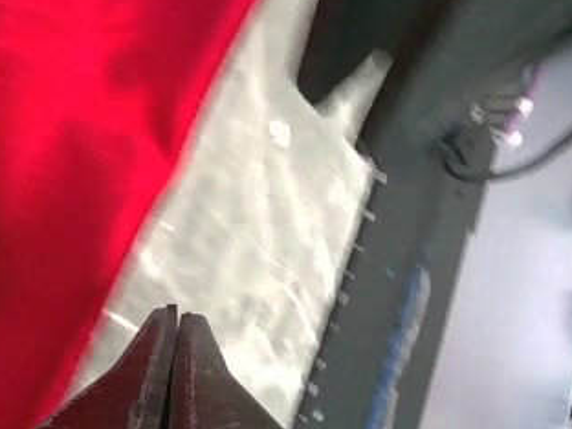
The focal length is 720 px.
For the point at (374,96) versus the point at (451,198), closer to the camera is the point at (374,96).
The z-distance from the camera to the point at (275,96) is 10.3 inches.
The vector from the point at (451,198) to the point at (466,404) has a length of 5.3 inches.
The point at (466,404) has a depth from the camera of 17.8 inches.
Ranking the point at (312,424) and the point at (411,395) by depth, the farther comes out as the point at (411,395).
